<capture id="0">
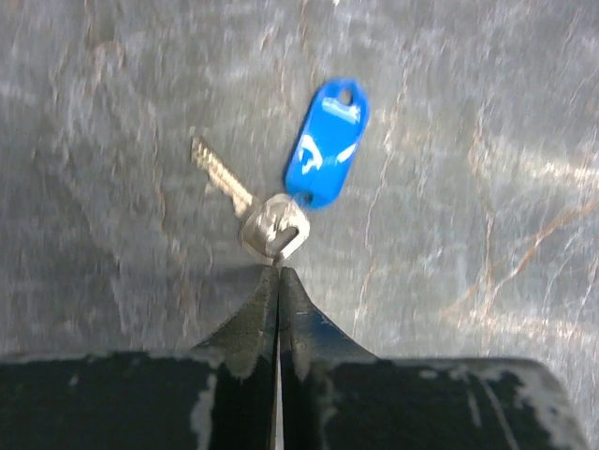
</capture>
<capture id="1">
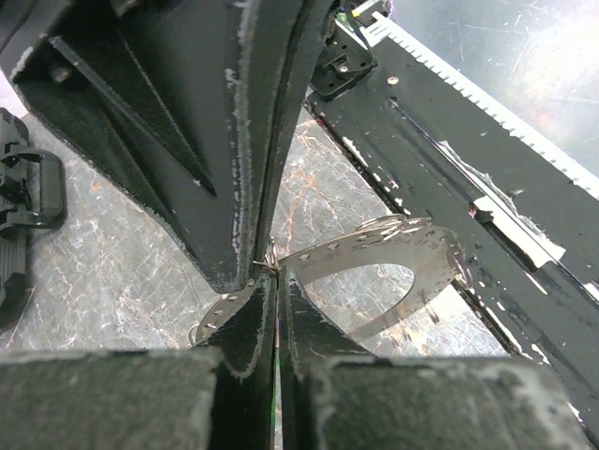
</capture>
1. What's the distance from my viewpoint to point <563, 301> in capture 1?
28.1 centimetres.
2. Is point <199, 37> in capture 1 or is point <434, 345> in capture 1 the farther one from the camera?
Point <434, 345> in capture 1 is farther.
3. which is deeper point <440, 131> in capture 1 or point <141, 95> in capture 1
Point <440, 131> in capture 1, by depth.
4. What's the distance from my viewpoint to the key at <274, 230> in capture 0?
I'd estimate 15.1 centimetres.
